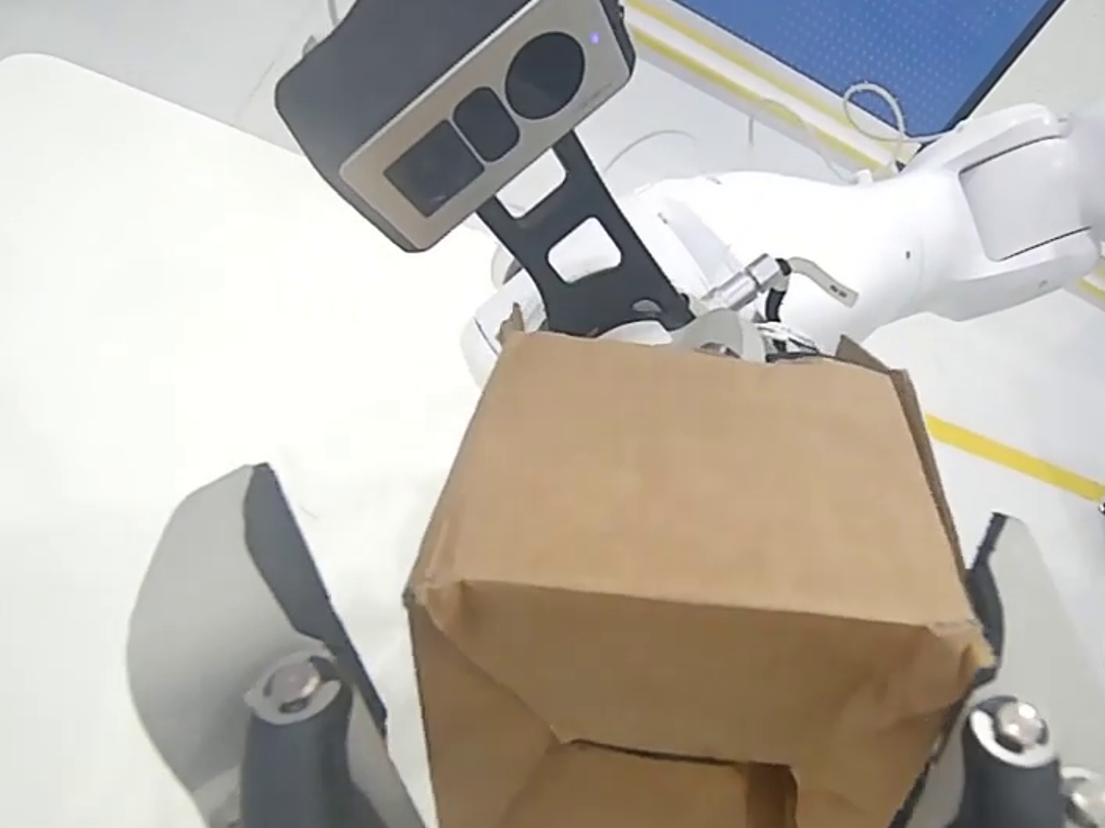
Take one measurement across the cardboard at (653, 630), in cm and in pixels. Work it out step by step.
Real size ~ 7.4 cm
Endpoints: (410, 618), (984, 647)
Size in pixels = sqrt((984 - 410)**2 + (647 - 618)**2) = 575 px
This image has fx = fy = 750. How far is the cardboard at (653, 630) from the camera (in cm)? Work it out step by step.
Distance = focal length * real size / size in pixels = 750 * 7.4 / 575 = 9.7 cm
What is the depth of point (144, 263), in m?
0.485
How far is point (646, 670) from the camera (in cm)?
10.0
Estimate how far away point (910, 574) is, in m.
0.103
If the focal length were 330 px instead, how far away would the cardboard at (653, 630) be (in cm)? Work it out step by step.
Distance = focal length * real size / size in pixels = 330 * 7.4 / 575 = 4.2 cm
